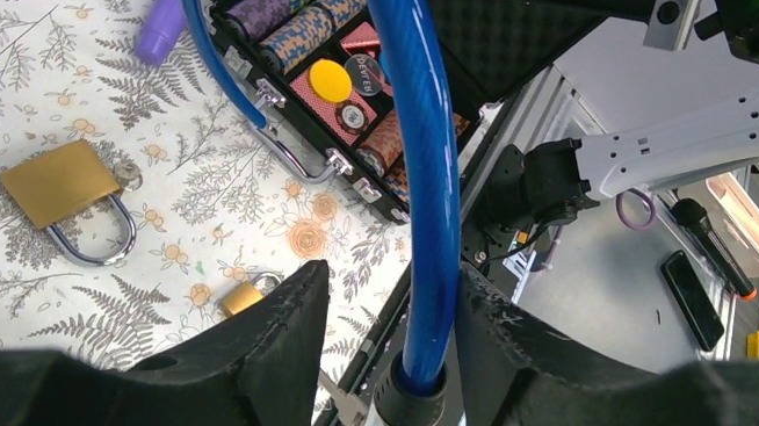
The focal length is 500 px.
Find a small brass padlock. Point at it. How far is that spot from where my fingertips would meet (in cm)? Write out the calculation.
Where the fingertips would meet: at (387, 271), depth ≈ 14.9 cm
Small brass padlock: at (62, 180), depth ≈ 38.8 cm
Forward = object depth - fingertip depth = 38.8 - 14.9 = 23.9 cm
Right of the fingertips ≈ -25.9 cm
Down from the fingertips ≈ -4.1 cm
Distance = sqrt(forward^2 + right^2 + down^2) = sqrt(23.9^2 + (-25.9)^2 + (-4.1)^2) = 35.5 cm
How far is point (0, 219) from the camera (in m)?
0.373
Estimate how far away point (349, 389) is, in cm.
48.8
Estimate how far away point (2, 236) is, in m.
0.371
